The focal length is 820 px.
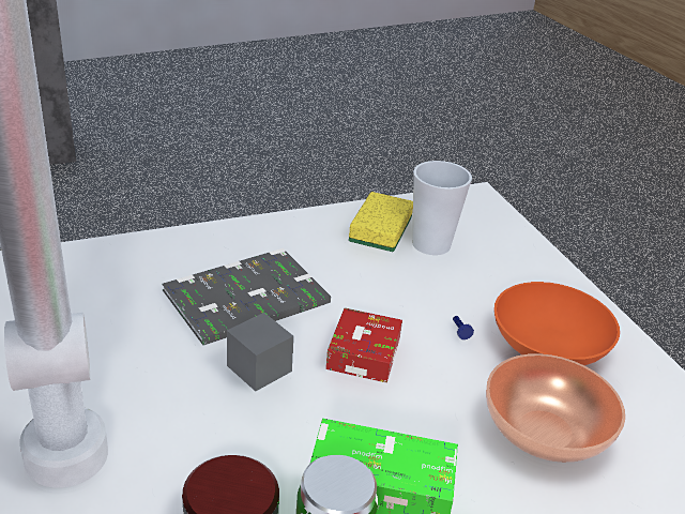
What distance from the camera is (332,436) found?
719 millimetres

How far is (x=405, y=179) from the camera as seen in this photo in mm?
2780

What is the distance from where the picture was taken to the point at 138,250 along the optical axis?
41.86 inches

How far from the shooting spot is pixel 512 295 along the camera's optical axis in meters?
0.988

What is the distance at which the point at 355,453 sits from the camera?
0.705 m

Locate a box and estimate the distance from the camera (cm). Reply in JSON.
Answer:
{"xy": [364, 345], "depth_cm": 89.5}

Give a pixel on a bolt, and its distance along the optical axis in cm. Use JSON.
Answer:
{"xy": [462, 329], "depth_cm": 95.1}

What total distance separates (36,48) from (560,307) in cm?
201.8

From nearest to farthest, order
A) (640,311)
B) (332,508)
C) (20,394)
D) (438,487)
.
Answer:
(332,508) < (438,487) < (20,394) < (640,311)

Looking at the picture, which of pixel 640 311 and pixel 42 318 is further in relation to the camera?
pixel 640 311

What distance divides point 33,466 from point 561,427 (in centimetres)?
51.7

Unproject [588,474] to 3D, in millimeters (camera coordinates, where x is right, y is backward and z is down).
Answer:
(237, -808, 211)

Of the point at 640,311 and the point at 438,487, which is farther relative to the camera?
the point at 640,311

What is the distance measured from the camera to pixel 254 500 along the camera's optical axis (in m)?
0.706

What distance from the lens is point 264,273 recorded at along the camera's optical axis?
1024 millimetres

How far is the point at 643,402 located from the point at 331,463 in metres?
0.417

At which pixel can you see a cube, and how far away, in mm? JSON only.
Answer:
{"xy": [259, 351], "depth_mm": 841}

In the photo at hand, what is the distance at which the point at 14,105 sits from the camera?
55.3 cm

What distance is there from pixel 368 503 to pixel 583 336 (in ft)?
1.472

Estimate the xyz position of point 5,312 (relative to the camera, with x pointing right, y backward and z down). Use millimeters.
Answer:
(-392, -940, 64)

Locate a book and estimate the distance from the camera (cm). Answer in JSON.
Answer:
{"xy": [244, 293], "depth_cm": 98.6}
